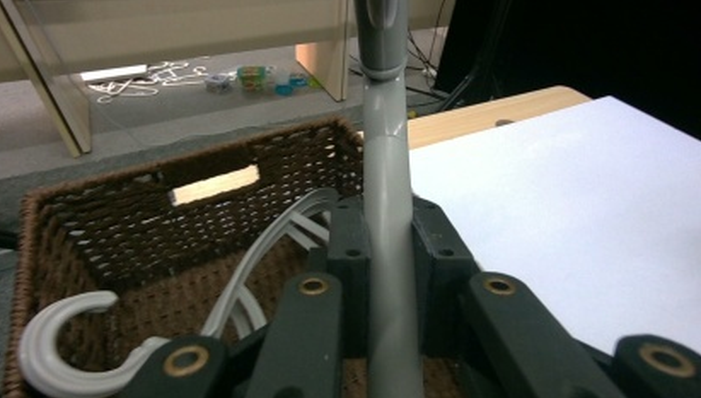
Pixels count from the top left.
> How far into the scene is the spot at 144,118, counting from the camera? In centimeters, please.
181.7 cm
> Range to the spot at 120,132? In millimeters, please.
1720 mm
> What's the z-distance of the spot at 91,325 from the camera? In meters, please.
0.274 m
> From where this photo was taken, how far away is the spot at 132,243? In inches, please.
12.9 in
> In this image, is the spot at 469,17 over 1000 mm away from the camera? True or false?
True
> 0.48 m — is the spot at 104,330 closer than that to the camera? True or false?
True
